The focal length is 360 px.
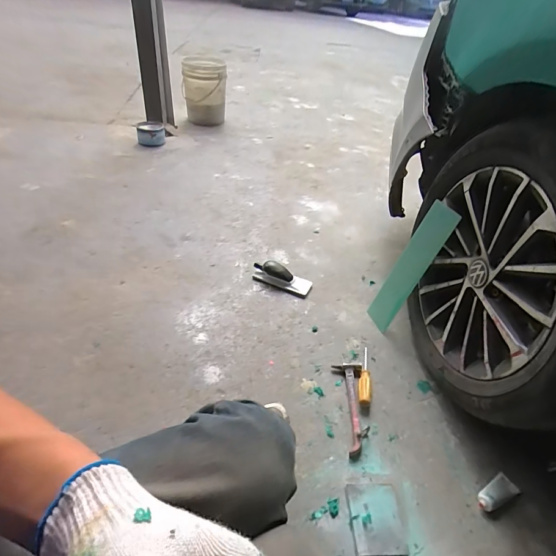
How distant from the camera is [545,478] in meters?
0.768

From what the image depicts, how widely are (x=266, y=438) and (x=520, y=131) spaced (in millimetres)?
716

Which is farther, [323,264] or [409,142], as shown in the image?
[323,264]

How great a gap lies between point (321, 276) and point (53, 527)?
1.093 metres

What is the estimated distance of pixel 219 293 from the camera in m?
1.121

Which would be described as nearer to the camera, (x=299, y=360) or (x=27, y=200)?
(x=299, y=360)

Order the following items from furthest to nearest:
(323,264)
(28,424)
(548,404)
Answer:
(323,264)
(548,404)
(28,424)

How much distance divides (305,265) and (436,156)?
53.6 centimetres

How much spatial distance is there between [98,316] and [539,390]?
40.54 inches

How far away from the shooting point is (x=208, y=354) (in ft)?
3.102

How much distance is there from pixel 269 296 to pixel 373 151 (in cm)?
144.7

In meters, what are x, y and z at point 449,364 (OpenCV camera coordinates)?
(0.410, 0.207, 0.852)

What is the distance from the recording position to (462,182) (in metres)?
0.827

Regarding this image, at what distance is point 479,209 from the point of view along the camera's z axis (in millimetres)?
791

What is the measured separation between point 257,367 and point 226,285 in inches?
12.80

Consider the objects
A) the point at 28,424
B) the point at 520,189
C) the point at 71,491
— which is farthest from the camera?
the point at 520,189

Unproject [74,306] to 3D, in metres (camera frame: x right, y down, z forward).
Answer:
(-0.581, 0.081, 1.015)

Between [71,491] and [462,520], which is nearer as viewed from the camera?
[71,491]

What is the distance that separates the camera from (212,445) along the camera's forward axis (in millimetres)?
296

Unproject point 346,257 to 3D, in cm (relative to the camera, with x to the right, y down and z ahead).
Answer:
(25.1, -7.6, 131.4)

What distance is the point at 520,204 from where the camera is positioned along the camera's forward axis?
679mm

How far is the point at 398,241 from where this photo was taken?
1428mm

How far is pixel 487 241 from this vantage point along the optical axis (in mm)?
776
